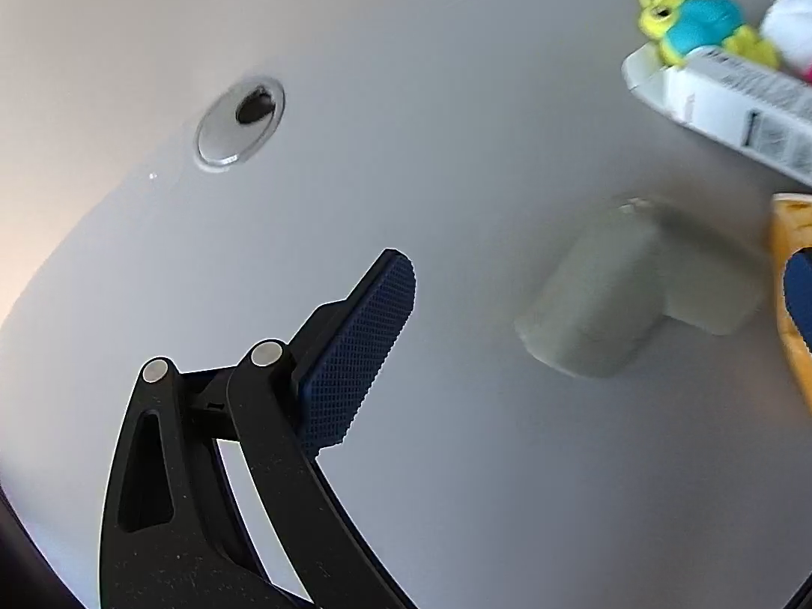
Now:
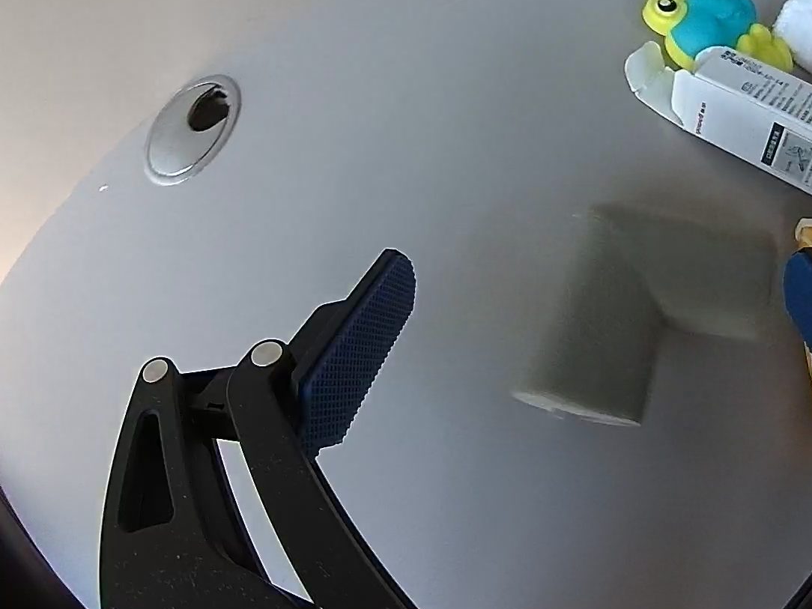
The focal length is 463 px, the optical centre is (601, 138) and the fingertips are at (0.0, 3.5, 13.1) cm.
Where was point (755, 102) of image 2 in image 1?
[734, 92]
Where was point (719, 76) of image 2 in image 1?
[703, 70]
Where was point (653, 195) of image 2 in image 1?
[652, 187]
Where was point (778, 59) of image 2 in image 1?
[763, 56]
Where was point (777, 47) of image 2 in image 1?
[763, 46]
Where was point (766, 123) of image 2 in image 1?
[744, 110]
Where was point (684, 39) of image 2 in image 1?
[676, 41]
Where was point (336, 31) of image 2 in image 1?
[369, 39]
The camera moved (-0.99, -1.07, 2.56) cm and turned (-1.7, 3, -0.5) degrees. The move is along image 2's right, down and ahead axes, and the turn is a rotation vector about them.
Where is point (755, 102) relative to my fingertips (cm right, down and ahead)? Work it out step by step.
Same point in image 1: (734, 92)
Lens distortion: small
Corrected for the turn = (734, 92) rotated by (1.7, -3, 0.5) degrees = (709, 80)
Parallax in x = 709 - 755 = -46 px
Pixels from centre = 709 - 601 = 108 px
Depth = (focal length * move right - pixels from centre * move ahead) / parallax = (463 * (-0.99) - 108 * 2.56) / (-46) = (-458.37 - 276.48) / (-46) = -734.85 / (-46) = 16.0 cm
Right of the camera ≈ 5.5 cm
Down from the camera ≈ -1.3 cm
From the fingertips = (right, down, depth) - fingertips = (5.5, -1.3, 16.0) - (0.0, 3.5, 13.1) = (5.5, -4.8, 2.9) cm
Would the fingertips close on that exact spot? no
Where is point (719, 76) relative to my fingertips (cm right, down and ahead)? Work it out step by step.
Same point in image 1: (703, 70)
Lens distortion: small
Corrected for the turn = (703, 70) rotated by (1.7, -3, 0.5) degrees = (679, 57)
Parallax in x = 679 - 719 = -40 px
Pixels from centre = 679 - 601 = 78 px
Depth = (focal length * move right - pixels from centre * move ahead) / parallax = (463 * (-0.99) - 78 * 2.56) / (-40) = (-458.37 - 199.68) / (-40) = -658.05 / (-40) = 16.5 cm
Right of the camera ≈ 4.3 cm
Down from the camera ≈ -2.3 cm
From the fingertips = (right, down, depth) - fingertips = (4.3, -2.3, 16.5) - (0.0, 3.5, 13.1) = (4.3, -5.8, 3.4) cm
Would the fingertips close on that exact spot? no
